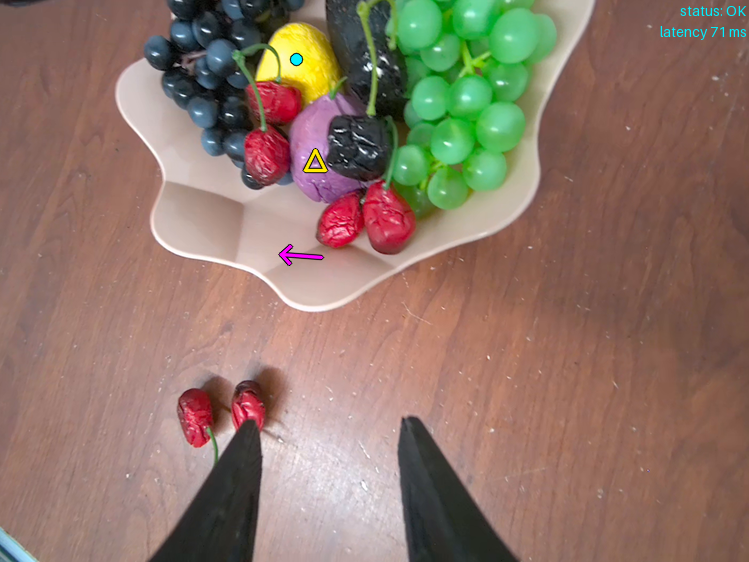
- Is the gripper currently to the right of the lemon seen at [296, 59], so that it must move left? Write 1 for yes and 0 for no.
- 1
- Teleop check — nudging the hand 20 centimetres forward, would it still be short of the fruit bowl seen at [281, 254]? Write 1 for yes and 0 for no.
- 0
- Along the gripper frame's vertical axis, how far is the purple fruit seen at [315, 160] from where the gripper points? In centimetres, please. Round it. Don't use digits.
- Up: three centimetres.
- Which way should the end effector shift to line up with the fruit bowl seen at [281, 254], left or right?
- Left.
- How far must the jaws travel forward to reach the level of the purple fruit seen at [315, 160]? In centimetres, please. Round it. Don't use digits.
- Thirteen centimetres.
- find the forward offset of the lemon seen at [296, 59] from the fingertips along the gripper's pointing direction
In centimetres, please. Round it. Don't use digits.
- Seventeen centimetres.
